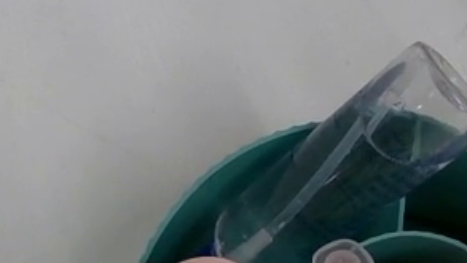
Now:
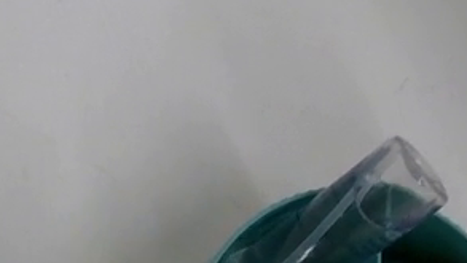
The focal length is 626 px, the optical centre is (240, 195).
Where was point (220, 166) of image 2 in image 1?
[242, 131]
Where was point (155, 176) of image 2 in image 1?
[165, 144]
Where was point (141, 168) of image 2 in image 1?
[148, 135]
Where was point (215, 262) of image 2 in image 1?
moved
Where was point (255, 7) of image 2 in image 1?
out of view
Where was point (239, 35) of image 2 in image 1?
out of view
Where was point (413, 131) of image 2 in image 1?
out of view
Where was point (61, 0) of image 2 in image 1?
out of view
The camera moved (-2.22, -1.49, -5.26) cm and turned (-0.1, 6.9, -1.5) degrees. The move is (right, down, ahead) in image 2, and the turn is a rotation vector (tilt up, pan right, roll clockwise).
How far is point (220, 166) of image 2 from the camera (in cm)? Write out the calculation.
Same point in image 1: (242, 131)
Lens distortion: small
Without the rotation = (242, 131) rotated by (0.1, -6.9, 1.5) degrees = (168, 129)
Shift in x = 168 - 220 = -52 px
Pixels from centre = 168 - 240 = -72 px
Depth = (focal length * move right - pixels from centre * move ahead) / shift = (626 * (-2.22) - (-72) * (-5.26)) / (-52) = (-1389.72 - 378.72) / (-52) = -1768.44 / (-52) = 34.0 cm
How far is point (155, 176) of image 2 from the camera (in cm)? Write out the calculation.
Same point in image 1: (165, 144)
Lens distortion: small
Without the rotation = (165, 144) rotated by (0.1, -6.9, 1.5) degrees = (88, 139)
Shift in x = 88 - 155 = -67 px
Pixels from centre = 88 - 240 = -152 px
Depth = (focal length * move right - pixels from centre * move ahead) / shift = (626 * (-2.22) - (-152) * (-5.26)) / (-67) = (-1389.72 - 799.52) / (-67) = -2189.24 / (-67) = 32.7 cm
